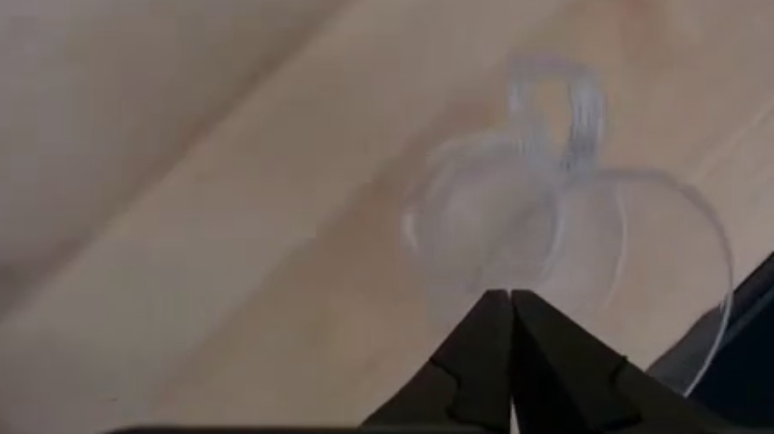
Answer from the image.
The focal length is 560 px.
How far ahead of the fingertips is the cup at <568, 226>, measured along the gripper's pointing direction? 0.126 m
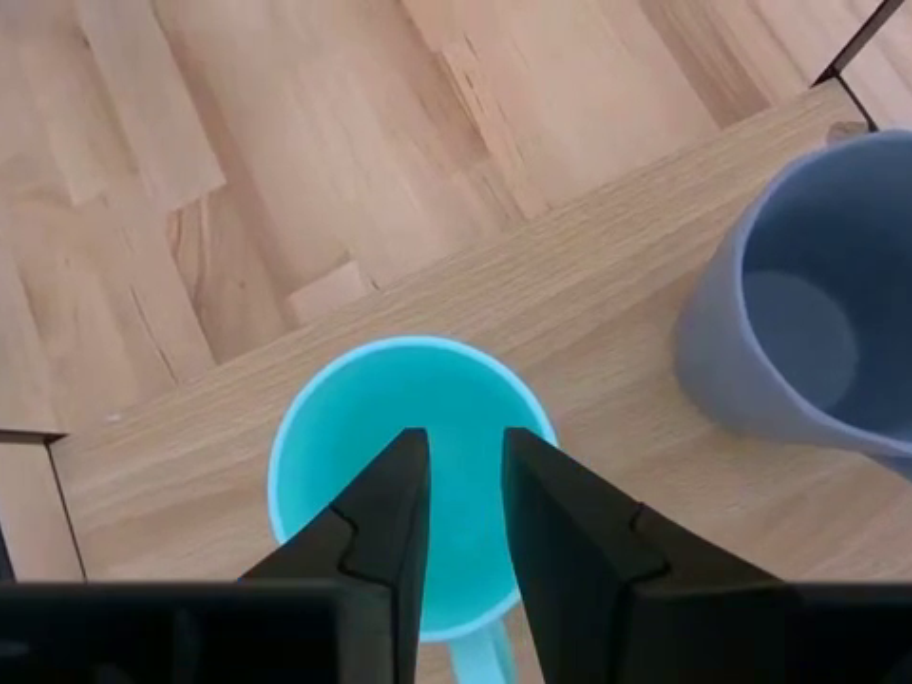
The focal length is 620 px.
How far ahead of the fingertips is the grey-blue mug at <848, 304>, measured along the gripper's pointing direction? 0.134 m
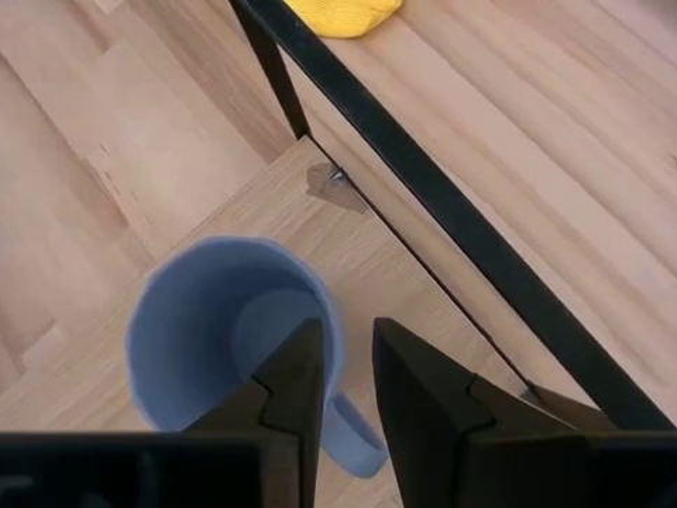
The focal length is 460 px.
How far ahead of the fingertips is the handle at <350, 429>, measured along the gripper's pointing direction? 0.047 m
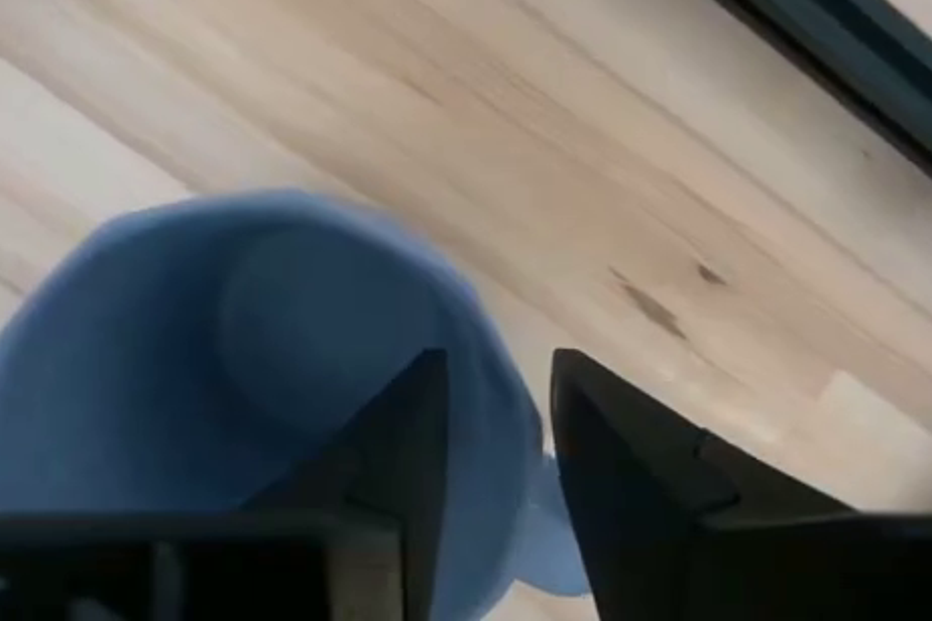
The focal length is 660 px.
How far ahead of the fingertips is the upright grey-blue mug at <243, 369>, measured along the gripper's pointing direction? 0.052 m
